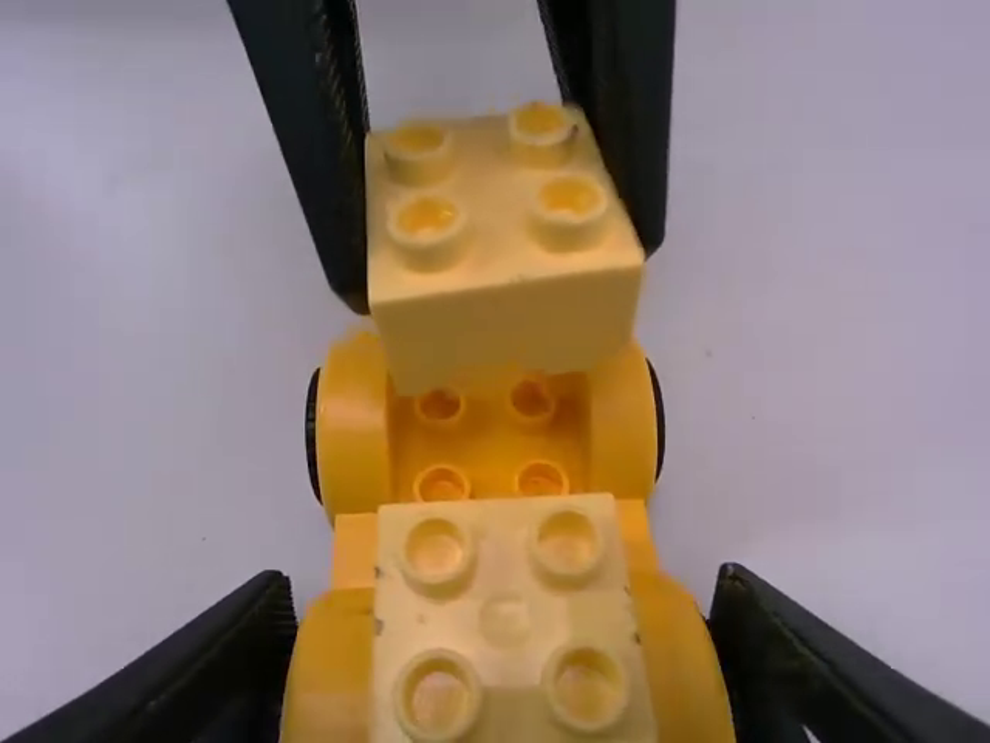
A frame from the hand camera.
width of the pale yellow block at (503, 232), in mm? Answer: 32 mm.
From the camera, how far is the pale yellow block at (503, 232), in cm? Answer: 7.4 cm.
